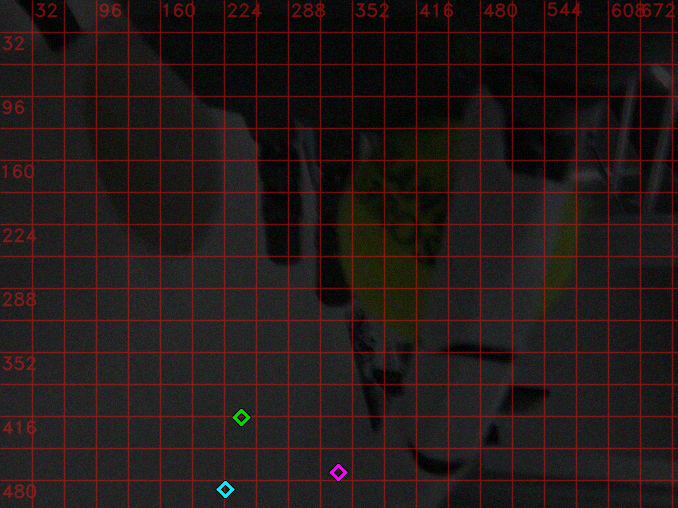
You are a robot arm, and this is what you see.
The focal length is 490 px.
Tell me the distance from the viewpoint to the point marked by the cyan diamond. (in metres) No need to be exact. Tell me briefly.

Somewhere near 0.38 meters.

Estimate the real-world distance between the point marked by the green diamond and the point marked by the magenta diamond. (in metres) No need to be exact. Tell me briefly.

Best guess: 0.33 meters.

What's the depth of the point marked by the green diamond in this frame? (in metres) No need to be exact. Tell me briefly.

It's about 0.42 meters away.

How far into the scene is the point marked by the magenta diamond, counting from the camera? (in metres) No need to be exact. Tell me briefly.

Around 0.69 meters.

